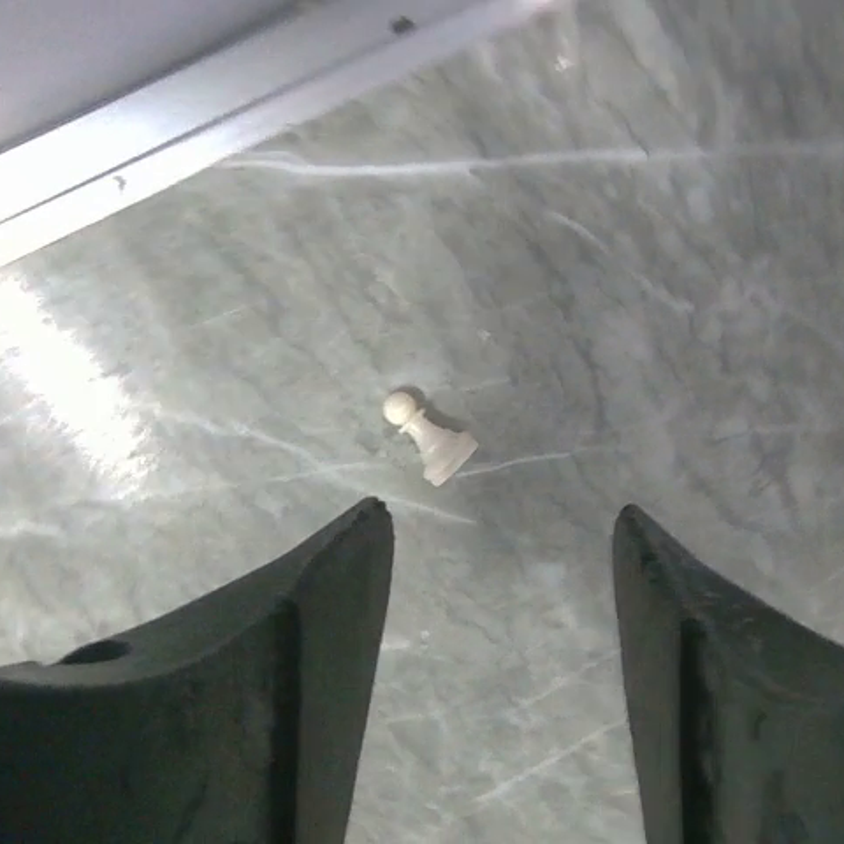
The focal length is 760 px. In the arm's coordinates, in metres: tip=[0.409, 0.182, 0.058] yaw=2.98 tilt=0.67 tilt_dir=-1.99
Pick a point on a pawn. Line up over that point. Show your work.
Pawn: at (447, 447)
Going straight down, the gripper lands at: (469, 450)
Gap right in the image: about -0.005 m
Gap up in the image: about 0.001 m
Image right, in the arm's axes = (cos(yaw), sin(yaw)) = (cos(2.98), sin(2.98)) = (-0.987, 0.161)
Image up, in the arm's axes = (-sin(yaw), cos(yaw)) = (-0.161, -0.987)
Move = gap right * image right + gap up * image up = -0.005 * (-0.987, 0.161) + 0.001 * (-0.161, -0.987) = (0.005, -0.002) m
Target = tip + move = (0.409, 0.182) + (0.005, -0.002) = (0.414, 0.180) m
Length of the move = sqrt(0.005^2 + (-0.002)^2) = 0.005 m
Lined up already (within 0.02 m)? 0.005 < 0.02, so yes
